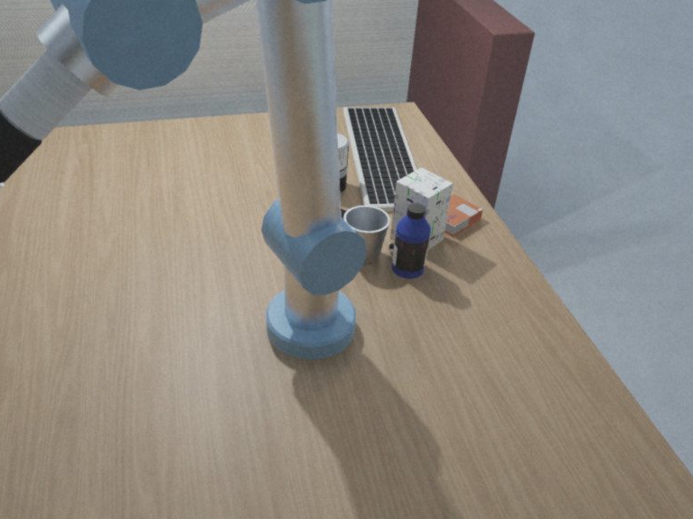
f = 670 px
The spot at pixel <454, 199> sits 132 cm from the camera.
The camera depth at the bottle at pixel <411, 243> is 112 cm.
The box at pixel <426, 196> lies at roughly 114 cm from the camera.
Relative to the camera, the cup at pixel <369, 223> sits at a depth of 120 cm.
In camera coordinates, the keyboard at pixel <378, 153> has a depth of 147 cm.
The camera is separated from the spot at pixel <420, 150> by 152 cm.
Subtracting the depth of the spot at pixel <606, 426> from that of the spot at pixel <429, 310> gives 17 cm.
distance from the keyboard at pixel <378, 153> to the cup at pixel <369, 223> is roughly 31 cm
